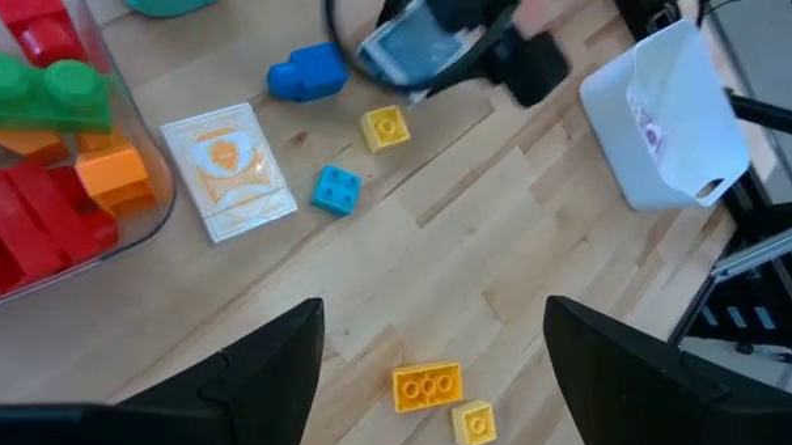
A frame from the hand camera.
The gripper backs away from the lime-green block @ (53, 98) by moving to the right.
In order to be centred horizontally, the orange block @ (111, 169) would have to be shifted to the right.
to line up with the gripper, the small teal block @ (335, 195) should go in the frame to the right.
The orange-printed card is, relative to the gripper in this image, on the left.
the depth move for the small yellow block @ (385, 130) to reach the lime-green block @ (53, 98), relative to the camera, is closer
